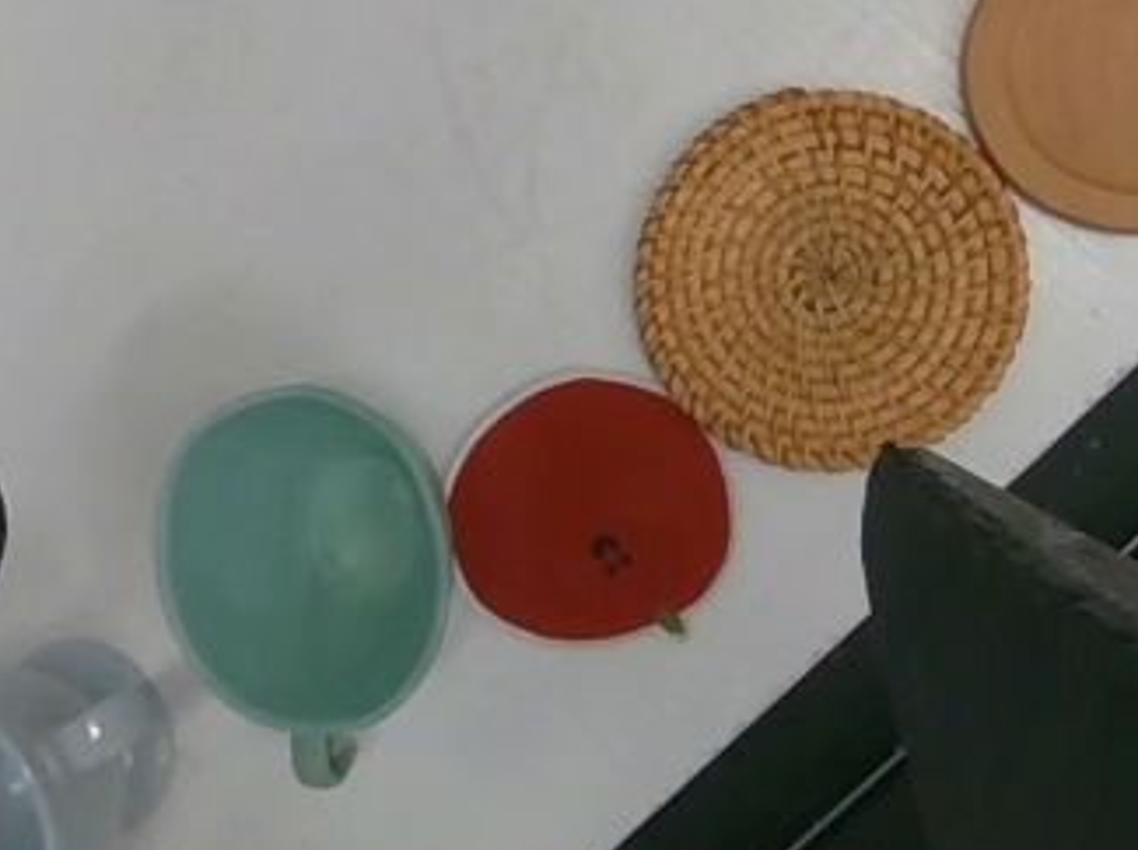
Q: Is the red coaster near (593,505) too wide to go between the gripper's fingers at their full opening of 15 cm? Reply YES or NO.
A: NO
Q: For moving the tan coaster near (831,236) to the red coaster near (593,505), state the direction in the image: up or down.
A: down
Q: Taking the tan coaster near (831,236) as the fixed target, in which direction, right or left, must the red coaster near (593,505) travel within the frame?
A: right
